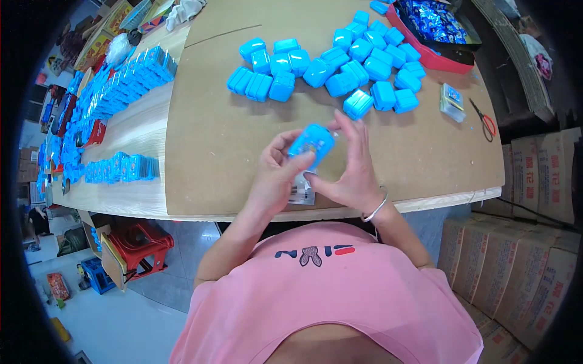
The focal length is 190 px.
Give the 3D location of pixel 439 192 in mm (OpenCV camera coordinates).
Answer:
(330, 20, 366)

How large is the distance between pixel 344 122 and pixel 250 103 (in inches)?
10.19

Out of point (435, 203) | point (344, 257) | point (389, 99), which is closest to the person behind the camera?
point (344, 257)

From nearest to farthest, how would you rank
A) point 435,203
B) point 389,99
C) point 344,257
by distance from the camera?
point 344,257 < point 389,99 < point 435,203

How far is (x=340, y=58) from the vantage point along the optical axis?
1.095ft

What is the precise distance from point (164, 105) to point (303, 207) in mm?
473

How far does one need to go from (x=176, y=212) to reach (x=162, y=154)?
0.163 meters

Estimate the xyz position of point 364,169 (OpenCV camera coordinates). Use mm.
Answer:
(79, -19, 234)

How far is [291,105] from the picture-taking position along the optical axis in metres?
0.374

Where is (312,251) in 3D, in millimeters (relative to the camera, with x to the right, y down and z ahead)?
(14, 100, 264)

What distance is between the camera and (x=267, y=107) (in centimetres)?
37.5

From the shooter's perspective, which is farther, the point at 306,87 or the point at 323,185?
the point at 306,87

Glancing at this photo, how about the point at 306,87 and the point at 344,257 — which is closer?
the point at 344,257

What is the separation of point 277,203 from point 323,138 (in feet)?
0.364

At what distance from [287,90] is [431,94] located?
1.243 feet

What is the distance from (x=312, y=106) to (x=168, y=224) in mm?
1436

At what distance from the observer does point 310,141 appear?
0.241 meters

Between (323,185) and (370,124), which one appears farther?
(370,124)

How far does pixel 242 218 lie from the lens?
0.267m

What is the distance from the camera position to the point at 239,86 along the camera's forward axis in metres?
0.344

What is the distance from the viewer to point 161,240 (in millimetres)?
978

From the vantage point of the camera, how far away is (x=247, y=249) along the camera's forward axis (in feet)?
0.934

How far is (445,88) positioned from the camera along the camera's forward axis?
1.129 feet
